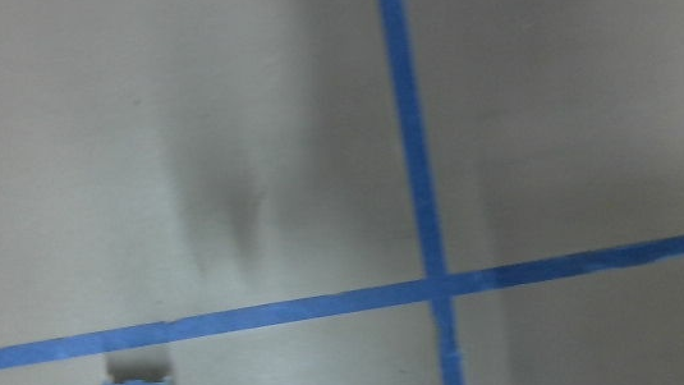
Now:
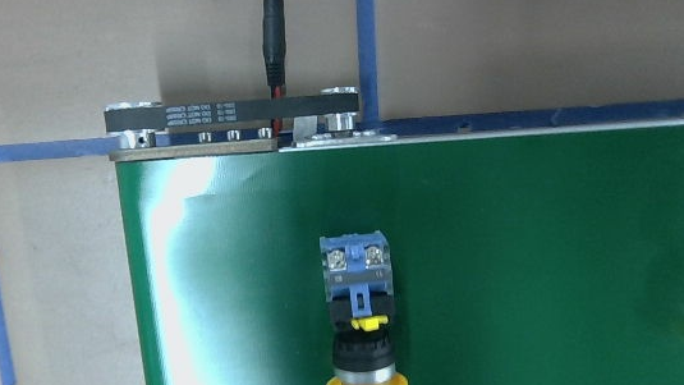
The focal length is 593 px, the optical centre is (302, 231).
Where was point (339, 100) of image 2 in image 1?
out of view
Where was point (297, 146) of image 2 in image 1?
out of view
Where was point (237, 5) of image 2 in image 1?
out of view
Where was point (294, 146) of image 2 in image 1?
out of view
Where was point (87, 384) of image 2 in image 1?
out of view
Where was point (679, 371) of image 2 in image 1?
out of view
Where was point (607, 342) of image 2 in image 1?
out of view
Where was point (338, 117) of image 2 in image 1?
out of view
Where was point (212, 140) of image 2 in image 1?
out of view
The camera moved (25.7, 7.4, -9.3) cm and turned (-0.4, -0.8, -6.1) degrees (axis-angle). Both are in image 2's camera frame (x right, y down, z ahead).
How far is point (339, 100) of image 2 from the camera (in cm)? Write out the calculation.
Same point in image 1: out of view, so can't triangulate
Estimated depth ≈ 29.9 cm
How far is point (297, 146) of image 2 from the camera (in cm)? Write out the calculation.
Same point in image 1: out of view, so can't triangulate
Estimated depth ≈ 27.6 cm
